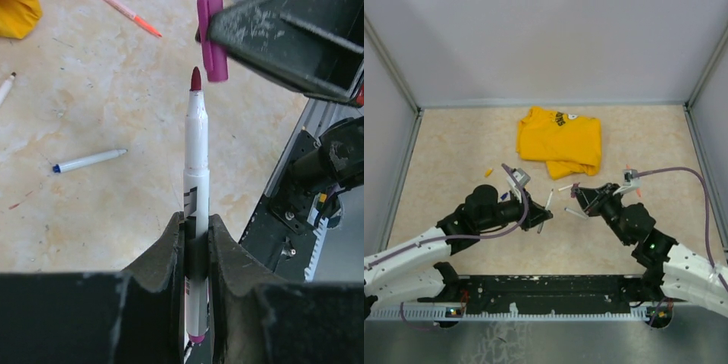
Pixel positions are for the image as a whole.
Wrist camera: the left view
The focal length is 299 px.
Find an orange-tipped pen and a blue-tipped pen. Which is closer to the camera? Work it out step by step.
Orange-tipped pen: at (132, 17), depth ~ 42.8 cm
Blue-tipped pen: at (90, 160), depth ~ 32.4 cm
Depths: 32.4 < 42.8
Answer: blue-tipped pen
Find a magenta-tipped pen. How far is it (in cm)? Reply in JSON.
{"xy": [196, 152], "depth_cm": 10.2}
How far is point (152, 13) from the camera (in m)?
0.460
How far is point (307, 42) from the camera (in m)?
0.149
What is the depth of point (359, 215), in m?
0.546
